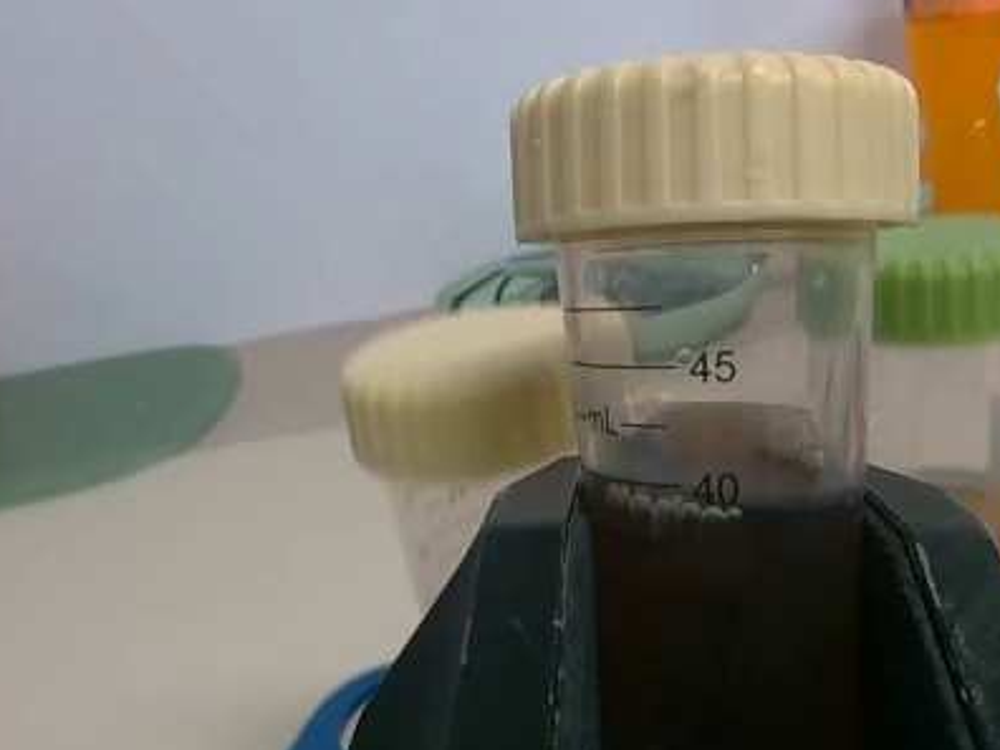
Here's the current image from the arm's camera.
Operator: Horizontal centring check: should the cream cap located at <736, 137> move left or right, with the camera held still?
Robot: Left
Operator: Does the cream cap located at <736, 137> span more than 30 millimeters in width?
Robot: Nope
